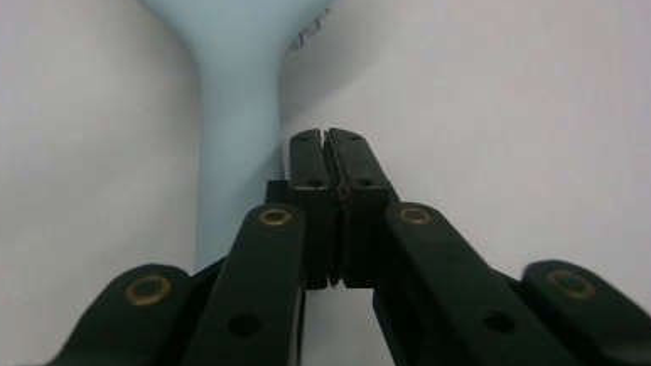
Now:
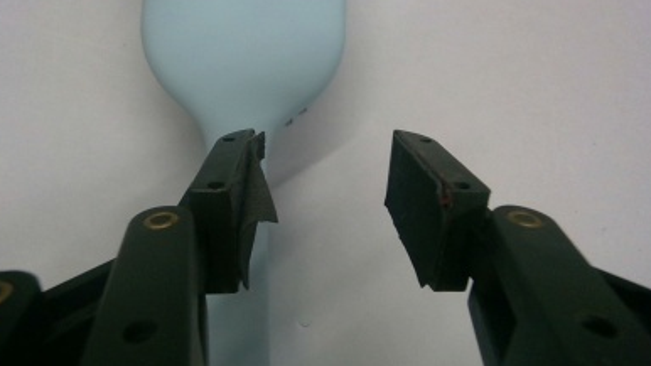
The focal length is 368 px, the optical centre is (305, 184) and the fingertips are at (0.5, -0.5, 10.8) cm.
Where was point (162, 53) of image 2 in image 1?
out of view
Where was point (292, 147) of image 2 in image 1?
[300, 77]
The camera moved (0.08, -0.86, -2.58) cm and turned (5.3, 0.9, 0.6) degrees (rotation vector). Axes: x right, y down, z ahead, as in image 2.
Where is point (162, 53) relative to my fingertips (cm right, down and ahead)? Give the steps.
Same point in image 1: out of view, so can't triangulate
Estimated depth ≈ 11.1 cm
Right of the camera = (x - centre x) × depth / focal length = (162 - 305) × 11.1 / 368 = -4.3 cm
Down from the camera = (y - centre y) × depth / focal length = (53 - 184) × 11.1 / 368 = -4.0 cm
Offset = (right, down, depth) - fingertips = (-4.3, -4.0, 11.1) - (0.5, -0.5, 10.8) = (-4.8, -3.5, 0.3) cm
Between the fingers? no
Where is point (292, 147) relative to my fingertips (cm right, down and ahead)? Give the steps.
Same point in image 1: (300, 77)
Lens distortion: small
Without the rotation = (300, 77) rotated by (-5.3, -0.9, -0.6) degrees = (293, 113)
Parallax in y = 113 - 147 = -34 px
Pixels from centre = 113 - 184 = -71 px
Depth = (focal length × move down - pixels from centre × move ahead) / parallax = (368 × (-0.86) - (-71) × (-2.58)) / (-34) = (-316.48 - 183.18) / (-34) = -499.66 / (-34) = 14.7 cm
Right of the camera = (x - centre x) × depth / focal length = (292 - 305) × 14.7 / 368 = -0.5 cm
Down from the camera = (y - centre y) × depth / focal length = (147 - 184) × 14.7 / 368 = -1.5 cm
Offset = (right, down, depth) - fingertips = (-0.5, -1.5, 14.7) - (0.5, -0.5, 10.8) = (-1.0, -1.0, 3.9) cm
Between the fingers? no
